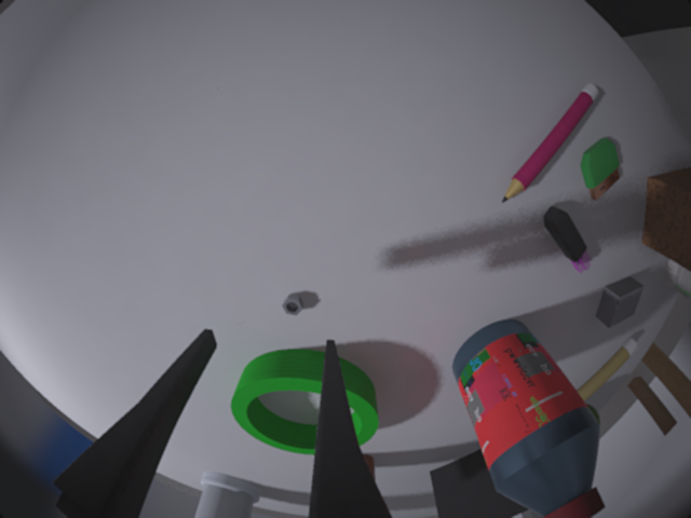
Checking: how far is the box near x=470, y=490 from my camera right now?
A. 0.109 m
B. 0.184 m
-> B
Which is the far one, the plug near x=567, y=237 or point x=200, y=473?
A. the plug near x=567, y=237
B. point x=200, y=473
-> B
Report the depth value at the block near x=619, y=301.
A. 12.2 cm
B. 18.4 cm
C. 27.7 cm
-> A
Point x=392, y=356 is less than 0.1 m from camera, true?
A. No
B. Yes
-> A
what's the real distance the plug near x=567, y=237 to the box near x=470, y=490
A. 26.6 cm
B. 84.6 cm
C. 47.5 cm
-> A
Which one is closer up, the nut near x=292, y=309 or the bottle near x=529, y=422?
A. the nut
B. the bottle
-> B
